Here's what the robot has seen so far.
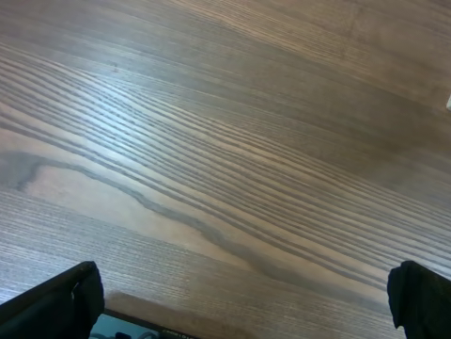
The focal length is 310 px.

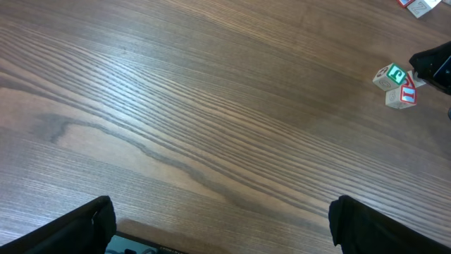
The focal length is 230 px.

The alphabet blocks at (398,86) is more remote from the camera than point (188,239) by 5.3 centimeters.
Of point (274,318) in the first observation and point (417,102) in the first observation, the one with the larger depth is point (417,102) in the first observation.
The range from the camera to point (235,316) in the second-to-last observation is 32.0 centimeters.
